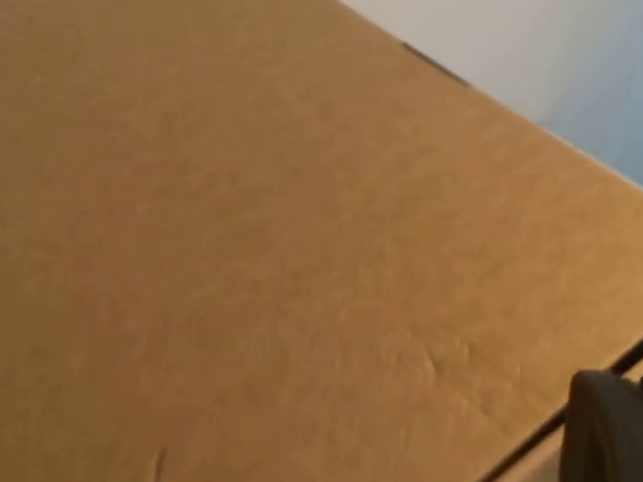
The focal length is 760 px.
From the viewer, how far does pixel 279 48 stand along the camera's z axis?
373 mm

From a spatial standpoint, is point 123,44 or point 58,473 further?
point 123,44

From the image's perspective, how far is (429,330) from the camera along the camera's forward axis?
0.817 ft

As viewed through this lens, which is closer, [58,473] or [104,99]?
[58,473]

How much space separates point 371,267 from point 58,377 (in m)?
0.108

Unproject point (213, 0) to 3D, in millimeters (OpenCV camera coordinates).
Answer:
(-56, -124, 402)

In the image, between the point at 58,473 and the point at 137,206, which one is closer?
the point at 58,473

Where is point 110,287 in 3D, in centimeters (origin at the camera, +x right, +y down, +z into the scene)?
(-6.7, 1.5, 24.6)

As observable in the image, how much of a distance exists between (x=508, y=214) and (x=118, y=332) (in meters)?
0.155

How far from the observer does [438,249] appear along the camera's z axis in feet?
0.917

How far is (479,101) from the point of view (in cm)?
36.0

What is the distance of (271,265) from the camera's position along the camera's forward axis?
0.861 ft

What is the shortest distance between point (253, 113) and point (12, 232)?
0.375 ft

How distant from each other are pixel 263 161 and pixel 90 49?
4.22 inches

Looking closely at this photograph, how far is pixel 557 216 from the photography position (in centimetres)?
30.3

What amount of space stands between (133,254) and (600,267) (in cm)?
16.8

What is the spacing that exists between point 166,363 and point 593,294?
0.150 metres

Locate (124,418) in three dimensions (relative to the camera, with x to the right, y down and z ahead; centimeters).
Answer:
(-5.4, 4.9, 21.2)

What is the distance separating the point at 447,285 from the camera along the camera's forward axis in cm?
26.6

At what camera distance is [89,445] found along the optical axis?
204mm

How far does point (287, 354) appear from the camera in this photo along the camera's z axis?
234 mm
